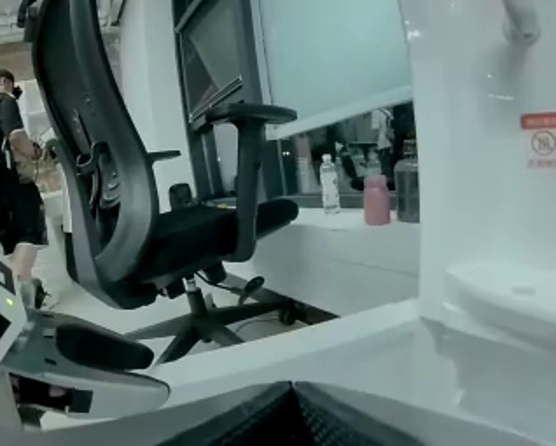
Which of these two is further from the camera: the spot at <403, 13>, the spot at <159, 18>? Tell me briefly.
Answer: Farther: the spot at <159, 18>
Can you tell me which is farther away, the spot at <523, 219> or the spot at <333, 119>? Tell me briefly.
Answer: the spot at <333, 119>
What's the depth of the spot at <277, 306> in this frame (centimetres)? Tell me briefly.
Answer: 95.5 cm from the camera.
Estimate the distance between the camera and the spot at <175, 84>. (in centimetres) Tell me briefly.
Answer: 190.2 cm from the camera.
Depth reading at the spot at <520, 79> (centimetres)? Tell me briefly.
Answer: Around 14.2 cm.
